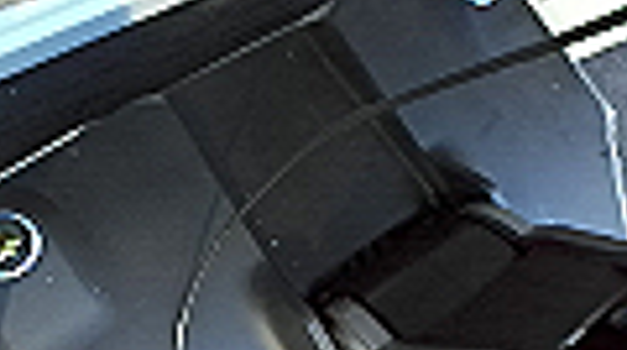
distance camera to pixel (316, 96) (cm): 51.9
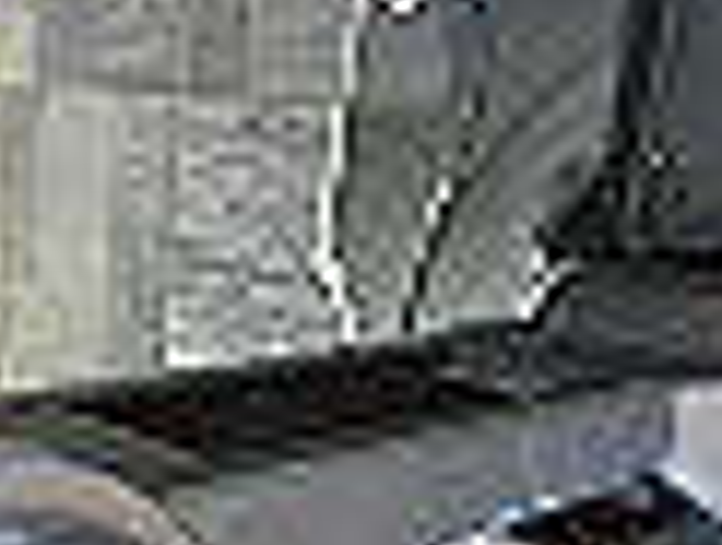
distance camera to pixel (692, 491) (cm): 37.7
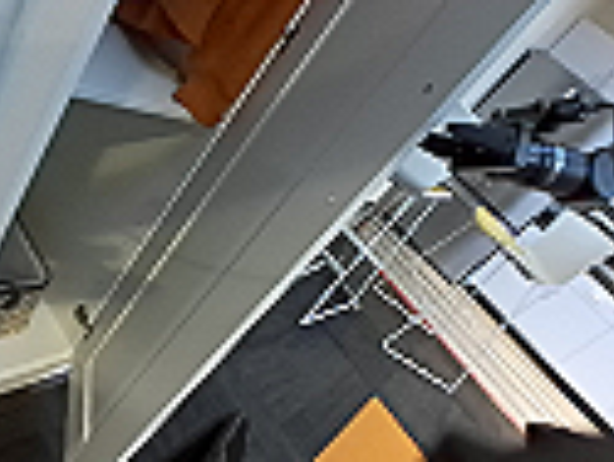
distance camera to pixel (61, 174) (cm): 100.4
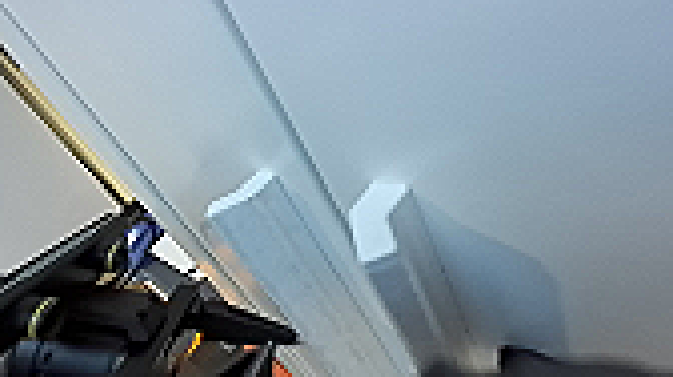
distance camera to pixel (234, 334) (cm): 25.0
